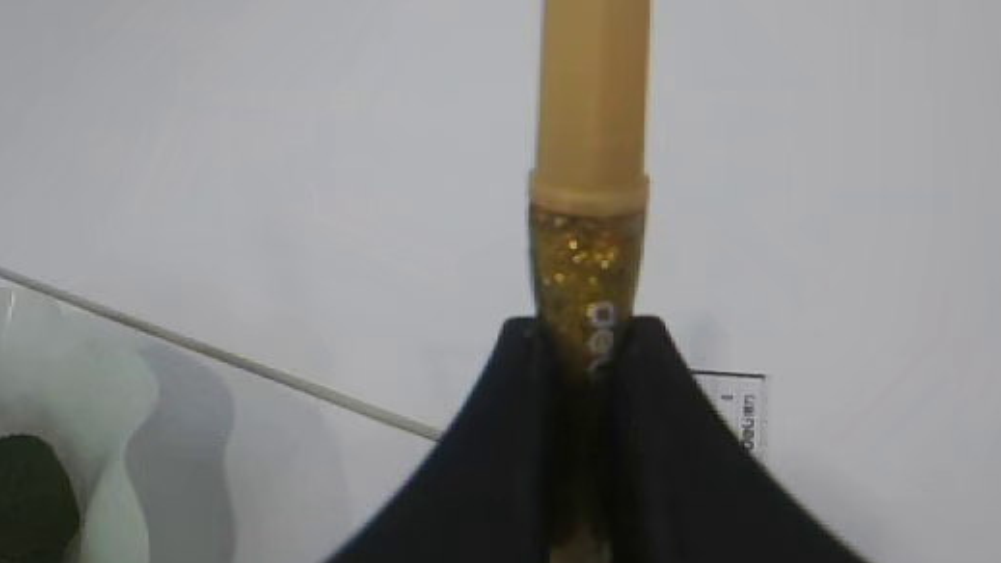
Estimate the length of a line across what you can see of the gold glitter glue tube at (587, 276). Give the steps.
Actual span ≈ 1.2 cm
Endpoints: (532, 274), (636, 279)
Span in the image = √((636 - 532)² + (279 - 274)²) = 104 px
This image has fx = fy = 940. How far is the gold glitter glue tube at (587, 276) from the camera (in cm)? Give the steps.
Depth = focal length · actual span / span in the image = 940 · 1.2 / 104 = 10.8 cm
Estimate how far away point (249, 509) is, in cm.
34.6
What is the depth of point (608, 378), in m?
0.11
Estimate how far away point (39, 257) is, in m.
0.46
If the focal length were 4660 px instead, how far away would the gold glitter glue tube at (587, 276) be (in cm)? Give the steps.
Depth = focal length · actual span / span in the image = 4660 · 1.2 / 104 = 53.8 cm
